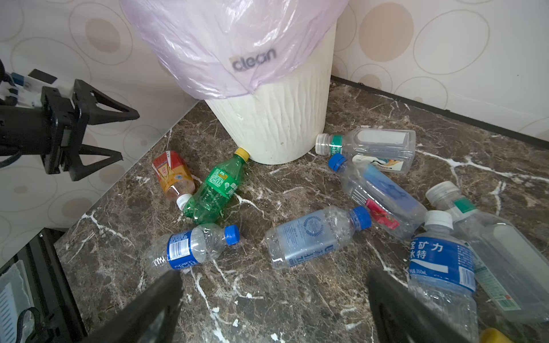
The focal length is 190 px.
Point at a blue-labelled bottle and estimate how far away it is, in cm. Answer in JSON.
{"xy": [397, 211], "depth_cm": 27.2}
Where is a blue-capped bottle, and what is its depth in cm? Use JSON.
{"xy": [189, 248], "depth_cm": 31.0}
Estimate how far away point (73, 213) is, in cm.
50.1
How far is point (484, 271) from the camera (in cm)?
23.4
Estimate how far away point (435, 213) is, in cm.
26.8
